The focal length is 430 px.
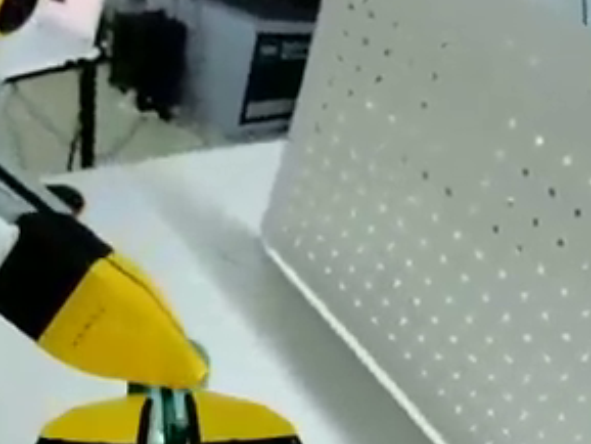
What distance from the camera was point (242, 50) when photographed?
2217 mm

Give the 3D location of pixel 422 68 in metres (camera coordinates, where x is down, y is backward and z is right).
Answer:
(-0.122, -0.337, 0.112)

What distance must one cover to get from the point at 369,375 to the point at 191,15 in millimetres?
2454

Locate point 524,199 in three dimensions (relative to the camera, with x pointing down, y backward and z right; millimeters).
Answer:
(-13, -299, 178)

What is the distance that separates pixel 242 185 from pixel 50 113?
2.054m

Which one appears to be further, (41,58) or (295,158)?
(41,58)

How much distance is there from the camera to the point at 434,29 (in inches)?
12.51

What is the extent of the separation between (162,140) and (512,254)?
2295mm

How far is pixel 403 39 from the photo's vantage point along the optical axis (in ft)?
1.122

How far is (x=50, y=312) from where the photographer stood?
0.302 feet

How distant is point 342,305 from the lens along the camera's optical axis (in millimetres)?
467

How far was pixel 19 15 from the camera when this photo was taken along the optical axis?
0.112 m

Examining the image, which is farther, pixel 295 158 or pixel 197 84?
pixel 197 84

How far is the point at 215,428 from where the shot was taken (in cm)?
8.7

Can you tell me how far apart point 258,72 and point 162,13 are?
0.782 m

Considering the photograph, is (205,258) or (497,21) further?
(205,258)

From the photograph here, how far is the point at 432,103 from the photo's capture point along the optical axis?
34.0 cm

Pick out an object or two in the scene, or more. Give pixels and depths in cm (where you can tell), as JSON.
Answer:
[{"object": "green hook", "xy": [176, 420]}, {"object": "plate", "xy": [487, 301], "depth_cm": 33.7}]
